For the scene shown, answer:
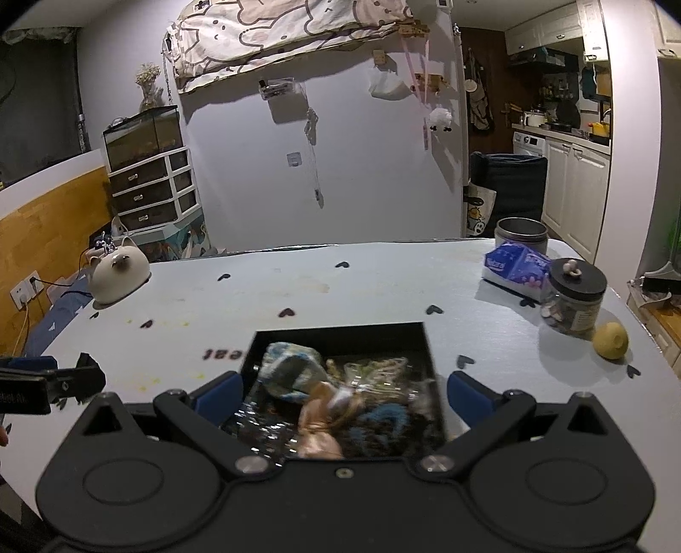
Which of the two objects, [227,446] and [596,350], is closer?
[227,446]

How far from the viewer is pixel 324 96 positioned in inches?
41.14

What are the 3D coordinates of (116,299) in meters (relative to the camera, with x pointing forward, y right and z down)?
(0.631, -0.569, 0.011)

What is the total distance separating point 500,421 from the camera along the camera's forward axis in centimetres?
6.9

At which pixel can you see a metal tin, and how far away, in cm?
[522,234], 57.6 cm

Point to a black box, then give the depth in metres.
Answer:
(341, 334), 0.368 metres

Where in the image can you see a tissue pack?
(515, 266)

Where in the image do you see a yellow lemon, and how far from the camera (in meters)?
[611, 340], 0.317 meters

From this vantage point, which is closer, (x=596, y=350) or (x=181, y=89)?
(x=596, y=350)

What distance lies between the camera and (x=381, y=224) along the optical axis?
51.62 inches

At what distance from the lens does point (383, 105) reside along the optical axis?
1.045m

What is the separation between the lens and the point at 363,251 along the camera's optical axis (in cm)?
68.3

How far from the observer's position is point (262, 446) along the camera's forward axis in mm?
270

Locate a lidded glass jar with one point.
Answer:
[573,298]

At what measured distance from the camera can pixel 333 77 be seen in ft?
3.267

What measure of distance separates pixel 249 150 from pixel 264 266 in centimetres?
77.7

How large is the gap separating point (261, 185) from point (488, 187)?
98.2 cm

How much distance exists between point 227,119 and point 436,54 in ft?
2.867

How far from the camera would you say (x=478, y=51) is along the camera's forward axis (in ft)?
7.557

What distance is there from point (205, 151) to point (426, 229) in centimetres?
103.1

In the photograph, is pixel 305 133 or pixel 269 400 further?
pixel 305 133

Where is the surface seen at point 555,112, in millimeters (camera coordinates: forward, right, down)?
(2188, 2015, -1770)
